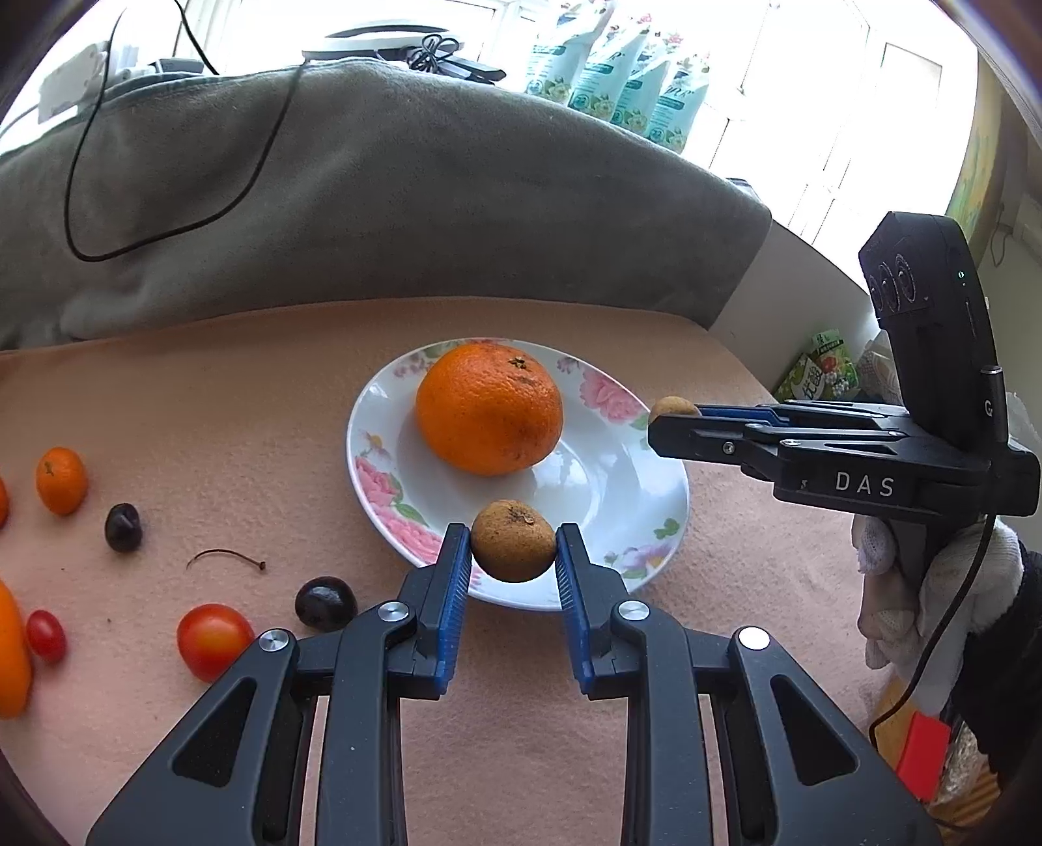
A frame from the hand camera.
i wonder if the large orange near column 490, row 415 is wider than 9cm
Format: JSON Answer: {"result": false}
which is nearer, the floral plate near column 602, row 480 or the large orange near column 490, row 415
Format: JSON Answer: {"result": "large orange"}
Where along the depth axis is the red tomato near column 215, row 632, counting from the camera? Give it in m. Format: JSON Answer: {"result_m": 0.100}
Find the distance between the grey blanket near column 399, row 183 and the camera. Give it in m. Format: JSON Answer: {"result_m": 0.212}
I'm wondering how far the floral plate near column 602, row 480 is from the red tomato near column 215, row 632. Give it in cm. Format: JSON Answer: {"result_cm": 20.7}
